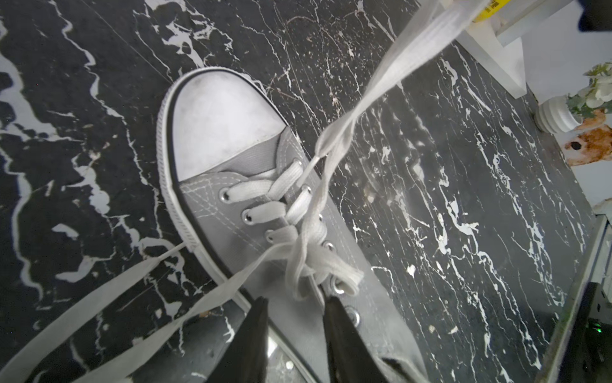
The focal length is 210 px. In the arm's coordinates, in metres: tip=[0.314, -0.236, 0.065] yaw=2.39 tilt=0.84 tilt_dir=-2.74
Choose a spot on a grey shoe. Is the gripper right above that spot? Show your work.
Grey shoe: pixel (228, 142)
Going straight down, the gripper lands at: (280, 297)
Gap right in the picture ~ -0.035 m
Gap up in the picture ~ 0.074 m
Picture right, in the arm's axes = (cos(yaw), sin(yaw)) = (cos(2.39), sin(2.39)) = (-0.731, 0.683)
Picture up, in the arm's axes = (-sin(yaw), cos(yaw)) = (-0.683, -0.731)
Move = gap right * picture right + gap up * picture up = -0.035 * (-0.731, 0.683) + 0.074 * (-0.683, -0.731) = (-0.025, -0.078) m
Target = tip + move = (0.314, -0.236) + (-0.025, -0.078) = (0.289, -0.314) m
Distance to move = sqrt((-0.025)**2 + (-0.078)**2) = 0.082 m
Lined up (within 0.02 m)? 0.082 >= 0.02, so no
